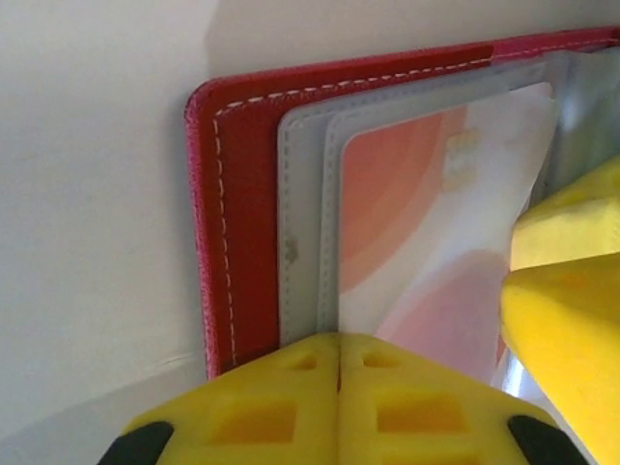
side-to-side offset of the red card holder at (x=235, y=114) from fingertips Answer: Maybe 0.014 meters left.
